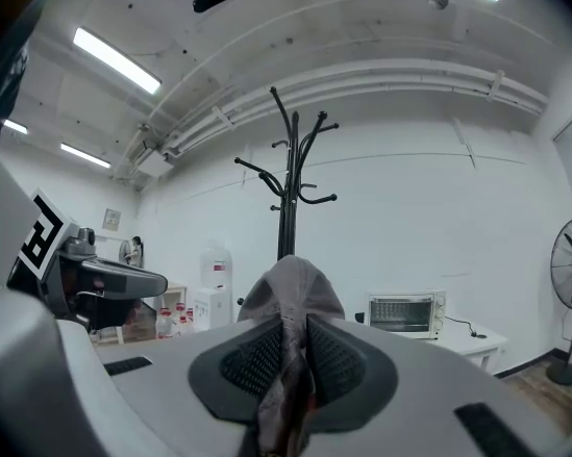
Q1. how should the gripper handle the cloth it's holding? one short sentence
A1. Keep a gentle, steady grip and move slowly so the cloth doesn't slip or snag.

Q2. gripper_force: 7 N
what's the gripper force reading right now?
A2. 7 N

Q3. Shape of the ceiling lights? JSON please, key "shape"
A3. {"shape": "long straight bar"}

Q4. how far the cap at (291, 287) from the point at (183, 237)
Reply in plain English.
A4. Going straight from the cap at (291, 287) to the point at (183, 237) covers 2.88 metres.

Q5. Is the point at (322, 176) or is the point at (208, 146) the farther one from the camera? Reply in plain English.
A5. Between the point at (208, 146) and the point at (322, 176), the one that lies farther from the camera is the point at (208, 146).

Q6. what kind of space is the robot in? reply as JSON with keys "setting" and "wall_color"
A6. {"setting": "indoor room", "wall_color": "white"}

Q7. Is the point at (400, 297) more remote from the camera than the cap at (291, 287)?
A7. Yes

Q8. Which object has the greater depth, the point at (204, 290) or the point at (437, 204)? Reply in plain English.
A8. In terms of distance to the camera, between the point at (204, 290) and the point at (437, 204) the larger belongs to the point at (204, 290).

